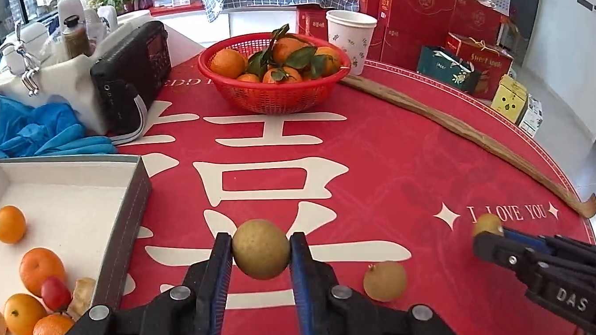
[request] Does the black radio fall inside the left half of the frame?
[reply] yes
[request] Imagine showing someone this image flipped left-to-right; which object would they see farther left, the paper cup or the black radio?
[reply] the paper cup
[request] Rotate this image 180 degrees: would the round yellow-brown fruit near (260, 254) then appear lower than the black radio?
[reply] no
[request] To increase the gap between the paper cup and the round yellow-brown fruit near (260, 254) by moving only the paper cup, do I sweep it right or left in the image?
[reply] right
